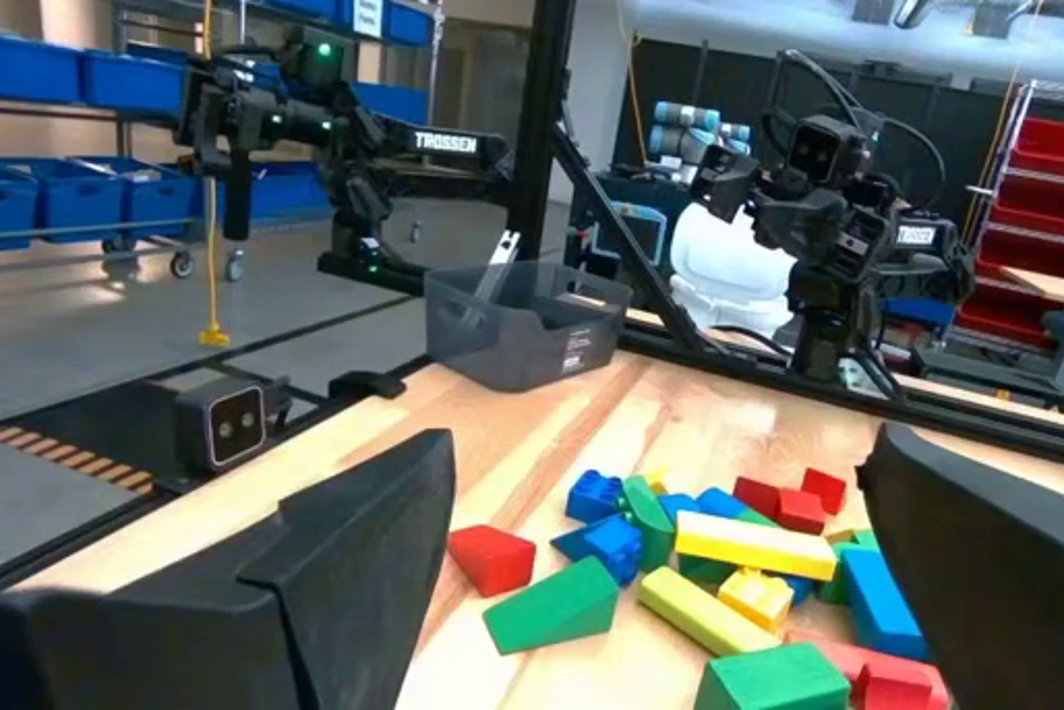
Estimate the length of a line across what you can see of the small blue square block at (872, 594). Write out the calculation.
Actual size ~ 6.0 cm
Edge pixels: (854, 550), (897, 656)
Size in pixels = sqrt((897 - 854)**2 + (656 - 550)**2) = 114 px
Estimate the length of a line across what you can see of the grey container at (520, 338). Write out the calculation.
Actual size ~ 19.7 cm
Edge pixels: (427, 331), (621, 323)
Size in pixels = sqrt((621 - 427)**2 + (331 - 323)**2) = 194 px
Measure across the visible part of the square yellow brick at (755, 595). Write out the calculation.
Actual size ~ 3.4 cm
Edge pixels: (728, 582), (787, 611)
Size in pixels = sqrt((787 - 728)**2 + (611 - 582)**2) = 66 px
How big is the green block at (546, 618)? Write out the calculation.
Actual size ~ 6.6 cm
Edge pixels: (495, 644), (616, 584)
Size in pixels = sqrt((616 - 495)**2 + (644 - 584)**2) = 135 px
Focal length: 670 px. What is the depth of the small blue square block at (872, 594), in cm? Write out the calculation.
Depth = focal length * actual size / size in pixels = 670 * 6.0 / 114 = 35.3 cm
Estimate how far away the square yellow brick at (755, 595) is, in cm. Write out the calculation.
Depth = focal length * actual size / size in pixels = 670 * 3.4 / 66 = 34.5 cm
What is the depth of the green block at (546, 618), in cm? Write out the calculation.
Depth = focal length * actual size / size in pixels = 670 * 6.6 / 135 = 32.8 cm
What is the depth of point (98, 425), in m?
1.91
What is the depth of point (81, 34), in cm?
355.5
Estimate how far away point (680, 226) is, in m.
2.37
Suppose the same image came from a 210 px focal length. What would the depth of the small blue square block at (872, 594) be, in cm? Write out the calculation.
Depth = focal length * actual size / size in pixels = 210 * 6.0 / 114 = 11.1 cm
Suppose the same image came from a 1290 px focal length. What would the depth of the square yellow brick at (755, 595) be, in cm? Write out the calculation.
Depth = focal length * actual size / size in pixels = 1290 * 3.4 / 66 = 66.5 cm
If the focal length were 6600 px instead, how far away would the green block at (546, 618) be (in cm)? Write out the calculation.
Depth = focal length * actual size / size in pixels = 6600 * 6.6 / 135 = 322.7 cm
